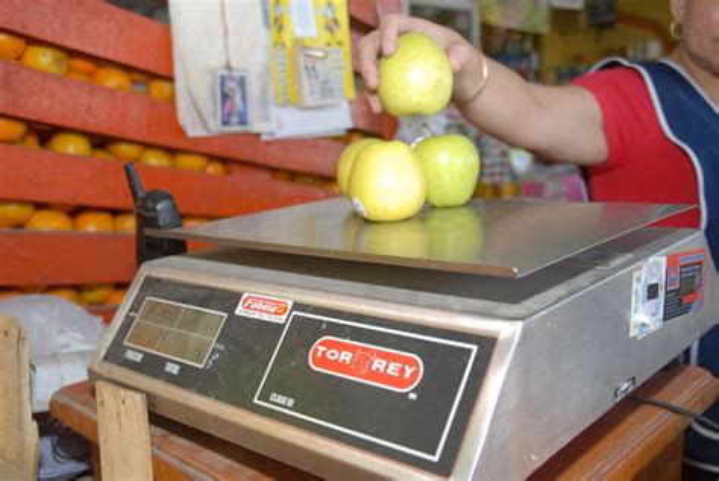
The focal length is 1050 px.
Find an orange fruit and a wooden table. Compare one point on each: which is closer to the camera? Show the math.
Orange fruit: at (44, 58), depth ≈ 137.8 cm
Wooden table: at (583, 457), depth ≈ 82.3 cm
Comparison: 82.3 < 137.8
Answer: wooden table
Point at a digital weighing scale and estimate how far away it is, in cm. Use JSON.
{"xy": [410, 331], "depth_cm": 76.6}
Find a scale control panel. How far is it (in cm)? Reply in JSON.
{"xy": [310, 367], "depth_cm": 78.6}
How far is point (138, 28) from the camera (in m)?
1.496
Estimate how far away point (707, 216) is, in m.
1.162
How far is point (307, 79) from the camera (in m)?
1.709
